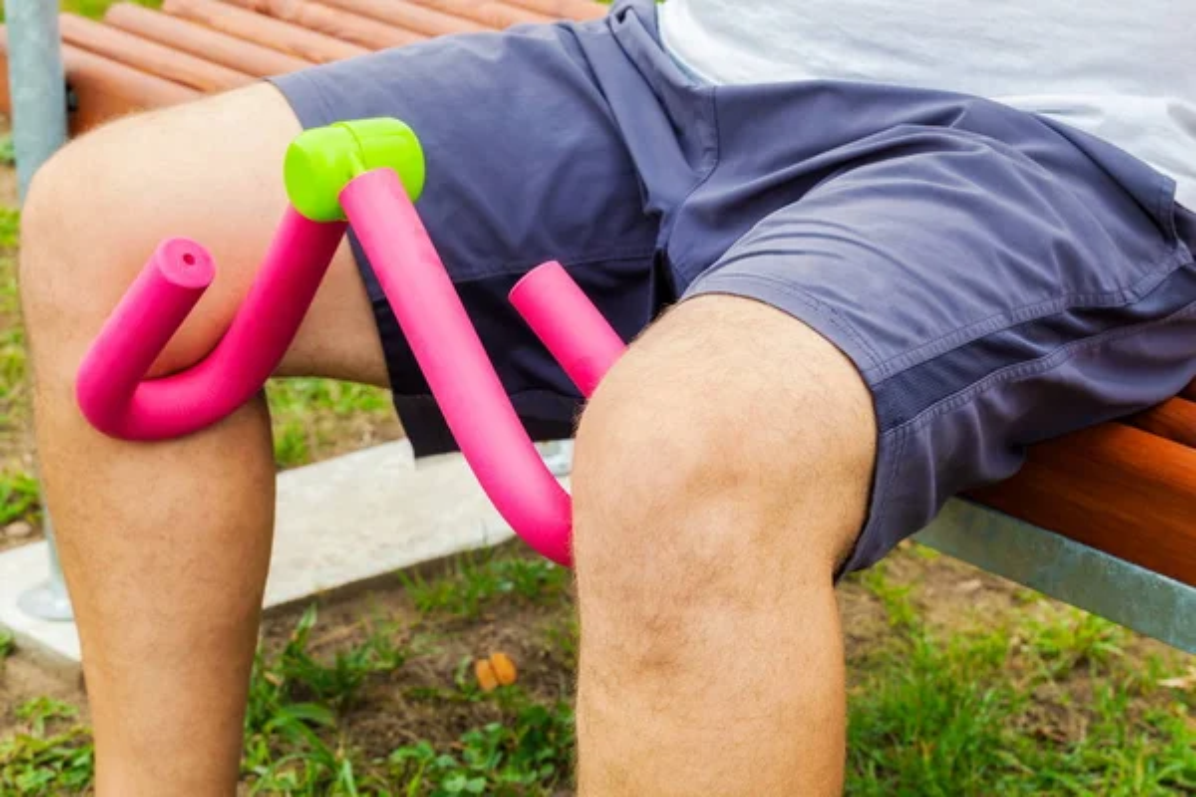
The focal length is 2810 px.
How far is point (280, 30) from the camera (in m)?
1.810
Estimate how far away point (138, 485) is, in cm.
136.0
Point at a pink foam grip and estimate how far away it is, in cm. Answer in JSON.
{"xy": [457, 365], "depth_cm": 121.8}
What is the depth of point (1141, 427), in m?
1.297
